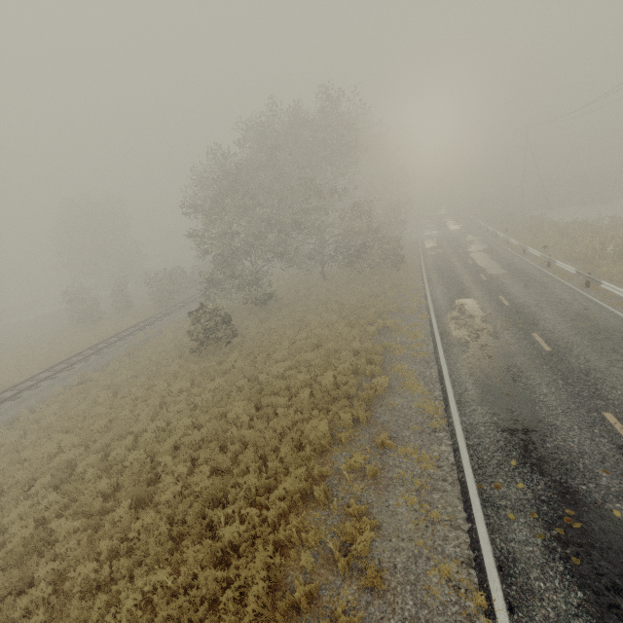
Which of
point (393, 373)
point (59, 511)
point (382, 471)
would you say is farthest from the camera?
point (393, 373)

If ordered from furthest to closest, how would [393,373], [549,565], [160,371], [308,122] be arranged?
[308,122] → [160,371] → [393,373] → [549,565]

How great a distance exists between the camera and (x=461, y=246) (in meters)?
32.1

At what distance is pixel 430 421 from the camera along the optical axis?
9.55 meters

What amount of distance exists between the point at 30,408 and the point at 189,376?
26.7 feet

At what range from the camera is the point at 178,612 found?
19.1ft

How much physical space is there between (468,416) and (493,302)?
9724 millimetres

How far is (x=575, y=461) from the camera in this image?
7055mm

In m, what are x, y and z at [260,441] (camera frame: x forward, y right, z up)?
(9.82, -1.61, -4.10)

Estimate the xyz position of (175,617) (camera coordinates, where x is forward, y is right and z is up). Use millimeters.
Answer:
(5715, -2491, -5617)

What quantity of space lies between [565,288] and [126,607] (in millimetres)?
21417

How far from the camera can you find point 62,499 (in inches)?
368

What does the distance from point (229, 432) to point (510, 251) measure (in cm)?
2711

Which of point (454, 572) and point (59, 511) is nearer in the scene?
point (454, 572)

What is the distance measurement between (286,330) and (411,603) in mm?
14682

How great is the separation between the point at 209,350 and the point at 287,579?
1419 cm

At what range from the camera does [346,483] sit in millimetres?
8094

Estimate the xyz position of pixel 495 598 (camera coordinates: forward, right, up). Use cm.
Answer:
(512, 303, -472)

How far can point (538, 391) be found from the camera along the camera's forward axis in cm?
945

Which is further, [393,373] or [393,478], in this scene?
[393,373]

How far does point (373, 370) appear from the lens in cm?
1277

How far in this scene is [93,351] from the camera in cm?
2130
